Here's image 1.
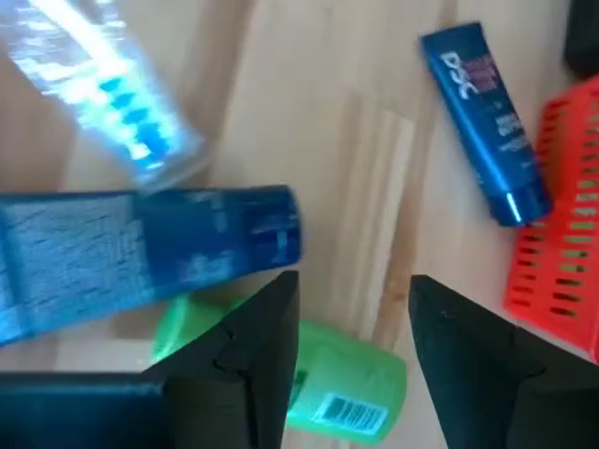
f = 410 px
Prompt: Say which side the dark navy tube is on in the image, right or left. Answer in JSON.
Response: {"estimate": "right"}

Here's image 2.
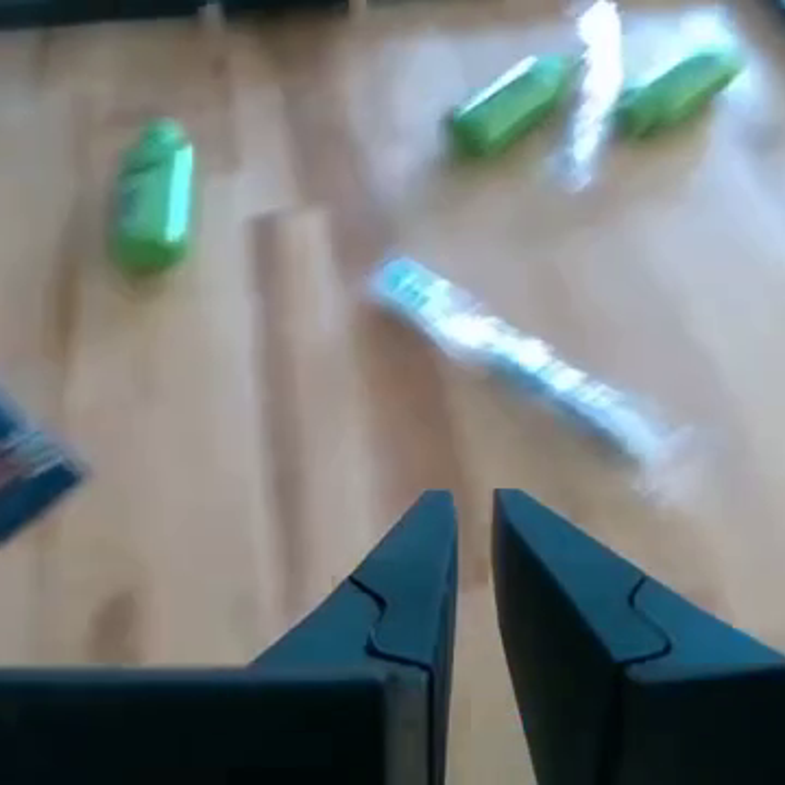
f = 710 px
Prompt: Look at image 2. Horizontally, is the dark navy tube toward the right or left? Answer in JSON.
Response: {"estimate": "left"}

